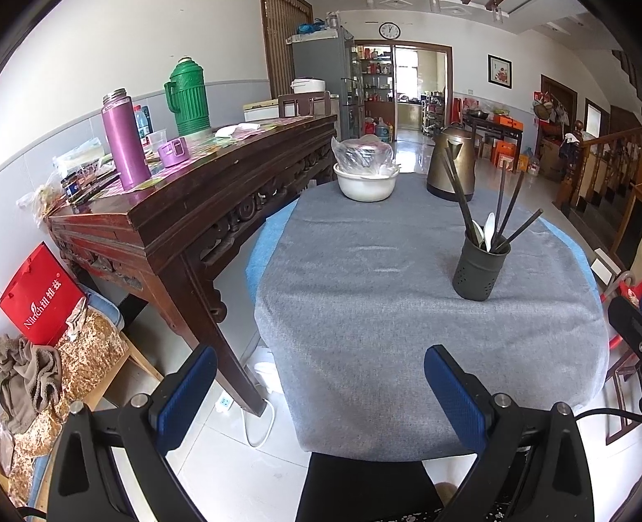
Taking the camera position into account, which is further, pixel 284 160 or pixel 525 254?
pixel 284 160

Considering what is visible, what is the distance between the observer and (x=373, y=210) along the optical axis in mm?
627

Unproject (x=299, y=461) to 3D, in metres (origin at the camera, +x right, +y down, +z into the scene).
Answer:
(-0.068, 0.642, 0.627)

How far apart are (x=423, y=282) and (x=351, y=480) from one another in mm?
330

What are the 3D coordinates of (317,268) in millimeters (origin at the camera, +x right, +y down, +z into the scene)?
(-6, 13, 459)

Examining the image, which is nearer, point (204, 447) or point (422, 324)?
point (422, 324)

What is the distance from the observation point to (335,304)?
1.275 ft

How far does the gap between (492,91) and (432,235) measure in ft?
15.295

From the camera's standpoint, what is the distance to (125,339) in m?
0.700

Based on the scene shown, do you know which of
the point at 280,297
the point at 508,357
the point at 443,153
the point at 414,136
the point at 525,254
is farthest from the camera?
the point at 414,136

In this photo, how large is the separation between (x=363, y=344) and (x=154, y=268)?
0.324m

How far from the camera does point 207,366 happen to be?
0.096 metres

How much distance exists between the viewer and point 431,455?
20.9 centimetres

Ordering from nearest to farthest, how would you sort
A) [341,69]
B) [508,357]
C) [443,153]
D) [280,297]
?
[508,357] < [280,297] < [443,153] < [341,69]

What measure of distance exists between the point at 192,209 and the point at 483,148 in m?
4.673

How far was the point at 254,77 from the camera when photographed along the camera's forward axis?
1881mm

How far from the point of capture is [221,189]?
444 mm

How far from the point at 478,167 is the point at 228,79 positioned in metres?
3.356

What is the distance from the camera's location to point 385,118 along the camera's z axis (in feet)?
13.067

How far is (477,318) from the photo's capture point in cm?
33.0

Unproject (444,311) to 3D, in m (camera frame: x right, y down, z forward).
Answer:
(0.194, 0.077, 0.357)

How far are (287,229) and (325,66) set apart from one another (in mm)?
2819

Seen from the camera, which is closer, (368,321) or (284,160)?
(368,321)
